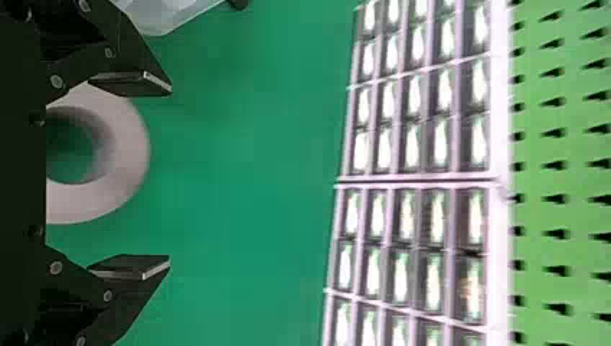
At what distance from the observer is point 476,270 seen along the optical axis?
1.139ft

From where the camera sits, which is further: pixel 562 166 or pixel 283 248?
pixel 562 166

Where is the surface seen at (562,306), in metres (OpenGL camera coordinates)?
(0.352, -0.179, -0.423)

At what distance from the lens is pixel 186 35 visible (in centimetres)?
31.3

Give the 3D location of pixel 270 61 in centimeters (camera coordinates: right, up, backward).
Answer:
(-4.7, 14.8, -40.1)

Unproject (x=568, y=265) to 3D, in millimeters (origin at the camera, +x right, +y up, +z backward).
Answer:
(357, -123, -420)

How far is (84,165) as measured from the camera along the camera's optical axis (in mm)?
239

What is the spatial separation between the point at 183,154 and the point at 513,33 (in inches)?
22.51

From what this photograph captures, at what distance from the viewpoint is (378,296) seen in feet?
1.366

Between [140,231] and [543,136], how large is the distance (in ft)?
1.834

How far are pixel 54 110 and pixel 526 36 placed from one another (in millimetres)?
648

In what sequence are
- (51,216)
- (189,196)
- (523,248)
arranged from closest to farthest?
(51,216)
(189,196)
(523,248)

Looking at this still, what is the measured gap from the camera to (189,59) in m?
0.315

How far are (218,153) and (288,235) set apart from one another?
0.149 metres

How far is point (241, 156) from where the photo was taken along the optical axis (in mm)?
361

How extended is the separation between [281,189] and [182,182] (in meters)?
0.138

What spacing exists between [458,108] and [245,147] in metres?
0.281

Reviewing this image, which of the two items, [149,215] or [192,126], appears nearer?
[149,215]

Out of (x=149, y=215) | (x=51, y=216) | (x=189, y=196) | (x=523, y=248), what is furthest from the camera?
(x=523, y=248)

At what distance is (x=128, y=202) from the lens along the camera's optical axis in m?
0.268

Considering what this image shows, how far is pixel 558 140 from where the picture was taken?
1.501 feet

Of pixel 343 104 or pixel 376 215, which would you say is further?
pixel 343 104

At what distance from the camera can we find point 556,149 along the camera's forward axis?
457 millimetres
